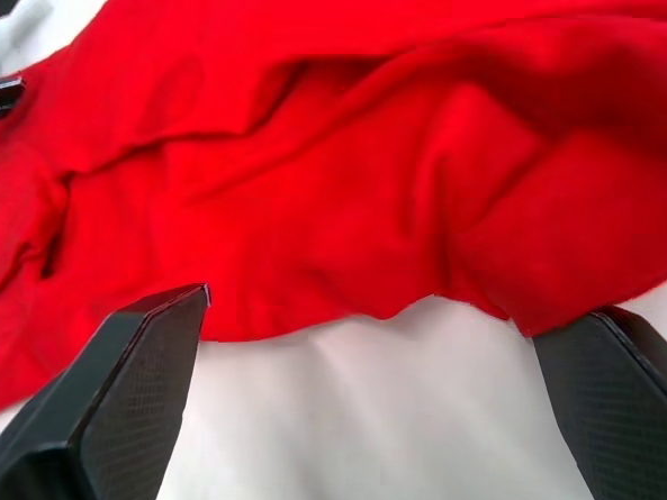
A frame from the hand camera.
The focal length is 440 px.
Verify: pixel (26, 255) has smaller depth from the camera than pixel (420, 399).
Answer: nope
Judge whether pixel (107, 6) lies more than 30 centimetres away from the camera.
Answer: nope
Can you estimate how far pixel (107, 6) is from pixel (26, 255)? Give it in cm. Reply in plain English.
Answer: Just about 12.6 centimetres.
Which is farther out, pixel (414, 207) or pixel (641, 484)? Reply in plain English.
Answer: I think pixel (414, 207).
Estimate depth: pixel (290, 185). Give it in cm. Reply in plain English.
Answer: It's about 13.7 centimetres away.
What's the camera depth reading for pixel (254, 478)? Give it in cm. Reply in plain English.
Answer: I'd estimate 13.5 centimetres.
